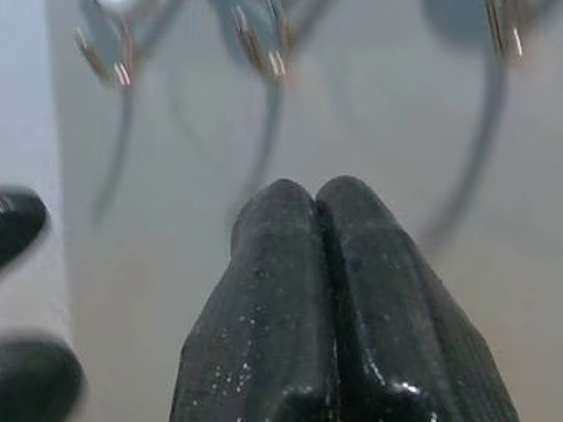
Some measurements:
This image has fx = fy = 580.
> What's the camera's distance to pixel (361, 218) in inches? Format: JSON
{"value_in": 3.2}
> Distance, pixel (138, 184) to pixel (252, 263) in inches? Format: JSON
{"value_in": 5.5}
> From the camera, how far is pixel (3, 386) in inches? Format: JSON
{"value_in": 3.8}
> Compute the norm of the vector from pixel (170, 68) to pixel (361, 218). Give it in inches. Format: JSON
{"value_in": 4.9}
